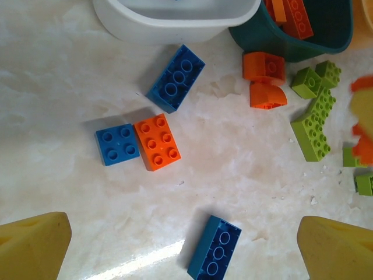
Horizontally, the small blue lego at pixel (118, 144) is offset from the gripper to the left.
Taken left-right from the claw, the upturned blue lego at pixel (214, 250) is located 3.1 centimetres to the right.
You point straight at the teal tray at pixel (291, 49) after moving 12.7 centimetres to the right and 5.2 centimetres up.
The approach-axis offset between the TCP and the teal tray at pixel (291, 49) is 22.3 centimetres.
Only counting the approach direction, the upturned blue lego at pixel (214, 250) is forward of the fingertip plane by 9.1 centimetres.
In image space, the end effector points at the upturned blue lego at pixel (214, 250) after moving down.
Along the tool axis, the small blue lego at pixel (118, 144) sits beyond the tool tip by 11.0 centimetres.
